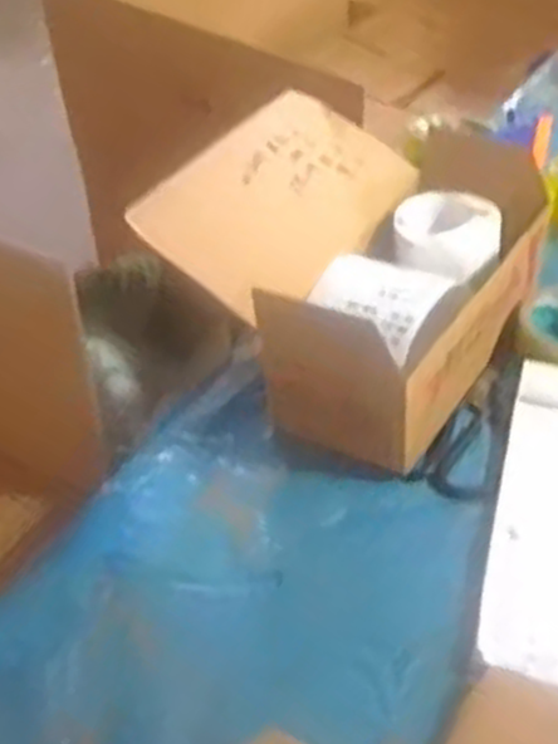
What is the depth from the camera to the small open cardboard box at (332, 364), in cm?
83.5
